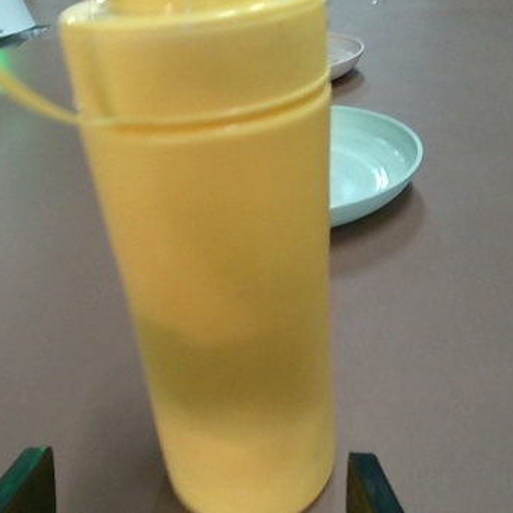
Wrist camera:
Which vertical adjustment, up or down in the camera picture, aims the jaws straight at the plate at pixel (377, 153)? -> Up.
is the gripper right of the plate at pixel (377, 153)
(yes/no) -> No.
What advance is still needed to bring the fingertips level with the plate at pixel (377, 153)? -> Roughly 27.3 cm.
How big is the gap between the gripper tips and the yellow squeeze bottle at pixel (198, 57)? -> Roughly 11.4 cm.
